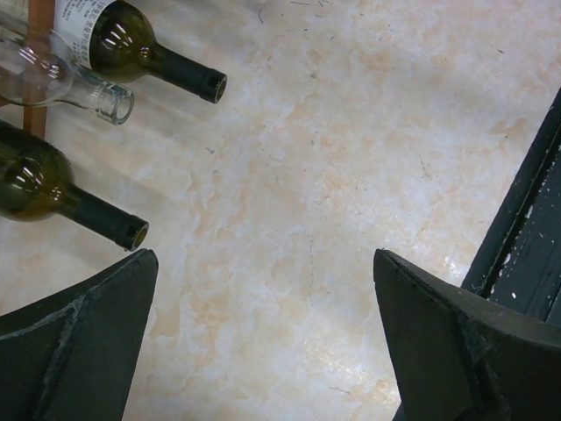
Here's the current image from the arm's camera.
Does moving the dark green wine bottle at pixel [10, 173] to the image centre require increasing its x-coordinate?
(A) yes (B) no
A
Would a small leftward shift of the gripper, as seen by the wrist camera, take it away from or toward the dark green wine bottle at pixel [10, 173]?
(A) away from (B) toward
B
